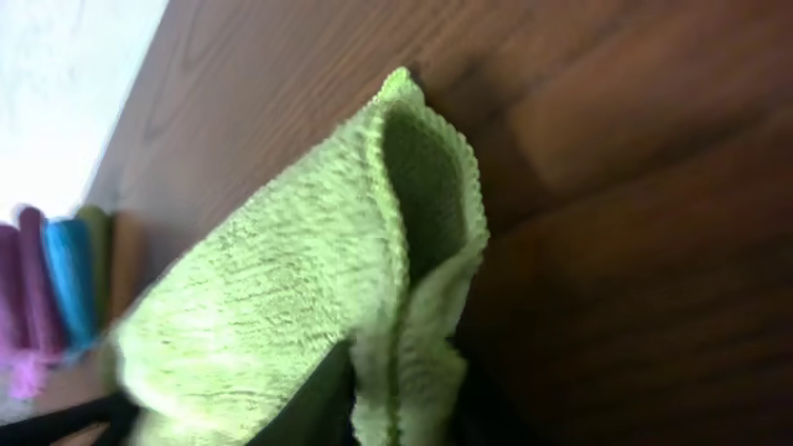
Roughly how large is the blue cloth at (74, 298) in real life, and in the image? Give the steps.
Physical size ≈ 12.0 cm
Edge pixels: (63, 221), (82, 353)
Apparent size = √((82 − 63)² + (353 − 221)²) = 133 px
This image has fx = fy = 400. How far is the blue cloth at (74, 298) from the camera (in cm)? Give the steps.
Depth = focal length × physical size / apparent size = 400 × 12.0 / 133 = 36.1 cm
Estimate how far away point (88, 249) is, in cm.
37.2
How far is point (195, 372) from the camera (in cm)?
15.7
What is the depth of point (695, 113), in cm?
7.0
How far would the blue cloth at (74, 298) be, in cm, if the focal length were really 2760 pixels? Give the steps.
Depth = focal length × physical size / apparent size = 2760 × 12.0 / 133 = 249.0 cm
